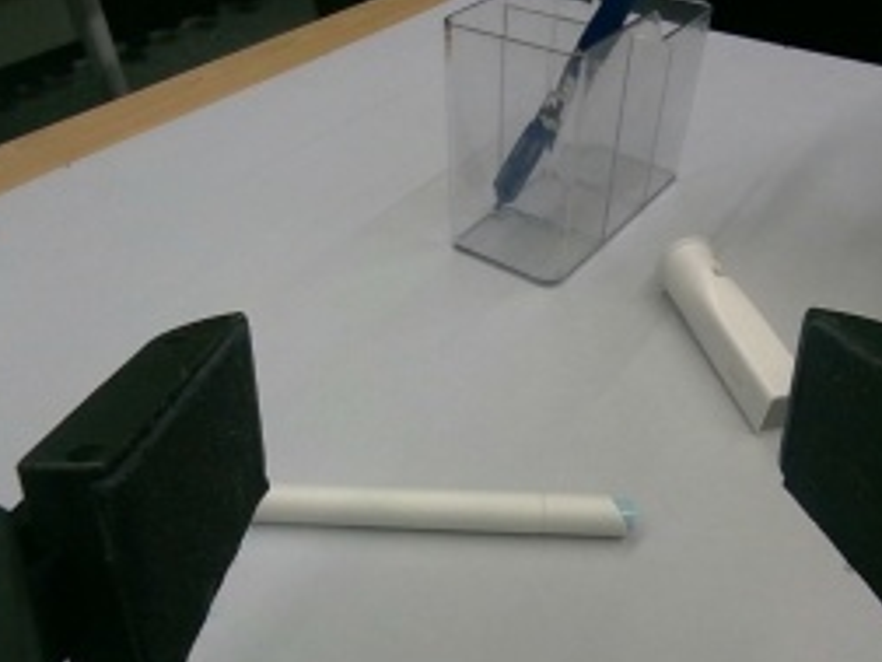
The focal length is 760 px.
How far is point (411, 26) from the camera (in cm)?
56.9
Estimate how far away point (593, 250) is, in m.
0.35
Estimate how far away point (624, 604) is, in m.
0.23
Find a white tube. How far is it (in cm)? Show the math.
Location: (743, 348)
Edges: (705, 348), (759, 314)
Size in pixels = √((759 − 705)² + (348 − 314)²) = 64 px
Actual size ≈ 2.3 cm
Depth = focal length × actual size / size in pixels = 760 × 2.3 / 64 = 27.3 cm
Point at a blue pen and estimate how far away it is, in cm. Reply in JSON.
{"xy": [537, 138], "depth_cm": 29.4}
